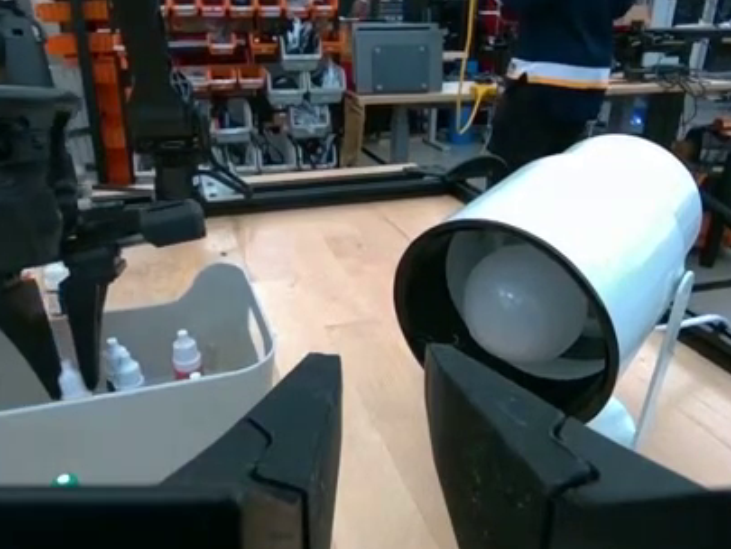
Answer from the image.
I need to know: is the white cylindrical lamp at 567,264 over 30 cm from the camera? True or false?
false
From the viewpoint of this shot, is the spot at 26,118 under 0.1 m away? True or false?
false
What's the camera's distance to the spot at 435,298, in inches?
11.8 in
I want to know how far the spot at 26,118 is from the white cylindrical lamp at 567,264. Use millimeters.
249 mm
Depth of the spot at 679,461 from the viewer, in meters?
0.345 m
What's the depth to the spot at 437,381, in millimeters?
96 mm
